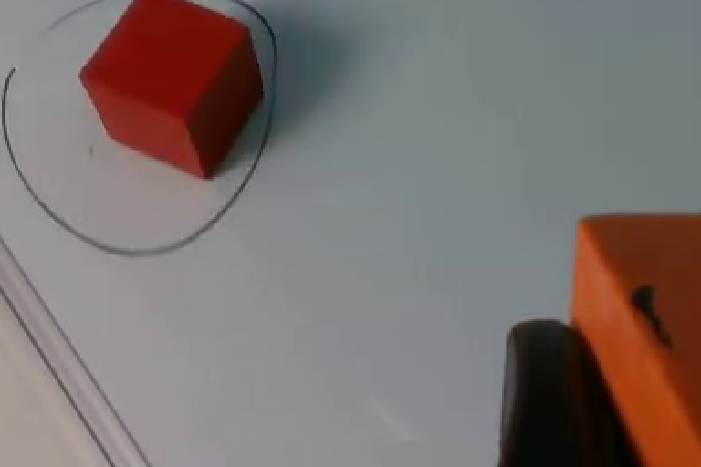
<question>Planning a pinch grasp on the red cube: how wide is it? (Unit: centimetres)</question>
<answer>approximately 6.8 centimeters</answer>
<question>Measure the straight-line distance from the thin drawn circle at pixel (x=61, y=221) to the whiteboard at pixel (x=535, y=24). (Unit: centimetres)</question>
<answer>approximately 22.3 centimeters</answer>
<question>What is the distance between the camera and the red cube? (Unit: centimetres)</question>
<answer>approximately 43.4 centimeters</answer>
